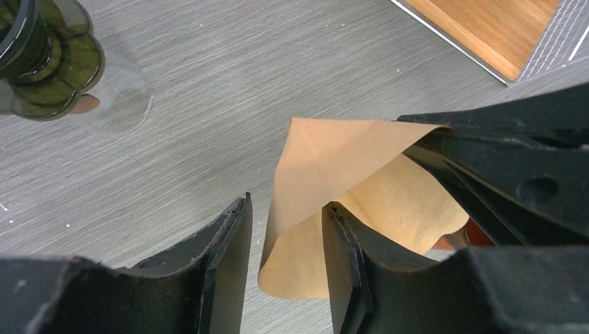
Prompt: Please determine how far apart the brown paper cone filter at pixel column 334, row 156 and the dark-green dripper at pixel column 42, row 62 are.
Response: ~20.5 cm

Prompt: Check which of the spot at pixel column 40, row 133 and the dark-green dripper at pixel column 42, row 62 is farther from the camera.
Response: the spot at pixel column 40, row 133

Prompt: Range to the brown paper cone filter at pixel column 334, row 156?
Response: ~13.8 cm

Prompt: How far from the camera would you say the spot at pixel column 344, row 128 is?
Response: ~14.8 cm

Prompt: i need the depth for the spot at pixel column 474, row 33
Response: ~39.2 cm

